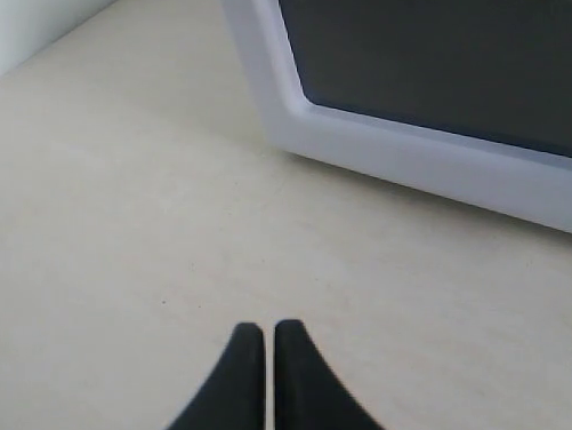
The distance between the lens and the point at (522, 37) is 12.7 inches.
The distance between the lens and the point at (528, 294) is 15.1 inches.
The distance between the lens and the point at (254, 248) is 19.0 inches.
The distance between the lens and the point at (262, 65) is 18.8 inches.
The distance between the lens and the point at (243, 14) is 17.5 inches.
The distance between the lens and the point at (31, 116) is 31.2 inches.
